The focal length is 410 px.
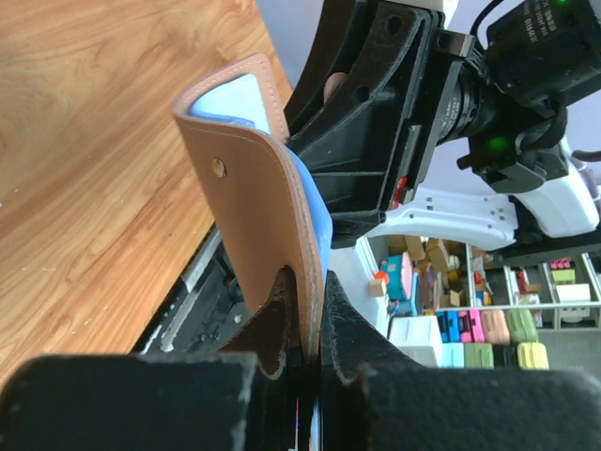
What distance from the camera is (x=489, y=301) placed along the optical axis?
4255mm

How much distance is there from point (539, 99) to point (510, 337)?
420.8 cm

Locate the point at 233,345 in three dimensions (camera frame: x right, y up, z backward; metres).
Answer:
(-0.013, -0.024, -0.080)

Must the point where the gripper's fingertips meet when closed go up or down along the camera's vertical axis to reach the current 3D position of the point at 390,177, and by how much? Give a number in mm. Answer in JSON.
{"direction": "up", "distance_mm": 44}

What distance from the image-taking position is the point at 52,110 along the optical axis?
28.5cm

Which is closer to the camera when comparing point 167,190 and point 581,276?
point 167,190

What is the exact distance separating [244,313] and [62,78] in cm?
27.0

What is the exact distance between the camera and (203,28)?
461 millimetres

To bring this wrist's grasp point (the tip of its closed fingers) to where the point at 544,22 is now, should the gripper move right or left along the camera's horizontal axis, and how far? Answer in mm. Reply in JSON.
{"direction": "right", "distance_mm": 124}

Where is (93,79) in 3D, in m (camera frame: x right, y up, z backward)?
(-0.160, 0.113, -0.318)

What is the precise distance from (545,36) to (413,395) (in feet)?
0.792

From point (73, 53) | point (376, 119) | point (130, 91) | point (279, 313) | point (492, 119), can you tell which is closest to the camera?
point (279, 313)

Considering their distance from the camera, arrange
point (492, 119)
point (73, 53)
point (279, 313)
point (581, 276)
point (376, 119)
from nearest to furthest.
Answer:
1. point (279, 313)
2. point (376, 119)
3. point (492, 119)
4. point (73, 53)
5. point (581, 276)

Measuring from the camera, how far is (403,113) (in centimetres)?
19.4

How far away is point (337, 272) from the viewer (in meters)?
0.735

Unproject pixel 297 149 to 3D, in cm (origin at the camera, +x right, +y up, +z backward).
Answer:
(-0.1, 3.4, -18.6)

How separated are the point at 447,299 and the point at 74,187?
4.655 m

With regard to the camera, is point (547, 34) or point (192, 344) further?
point (192, 344)

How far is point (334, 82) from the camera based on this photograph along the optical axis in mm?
197

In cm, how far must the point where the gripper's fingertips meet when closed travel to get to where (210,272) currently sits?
28.5

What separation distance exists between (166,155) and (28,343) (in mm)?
194

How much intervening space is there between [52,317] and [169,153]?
17.9 cm

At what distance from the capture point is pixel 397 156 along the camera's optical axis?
0.677 ft

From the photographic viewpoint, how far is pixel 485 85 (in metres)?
0.248

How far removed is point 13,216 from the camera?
252 millimetres

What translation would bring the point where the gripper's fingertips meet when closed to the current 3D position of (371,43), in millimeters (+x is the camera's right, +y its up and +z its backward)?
(28, 101, -34)
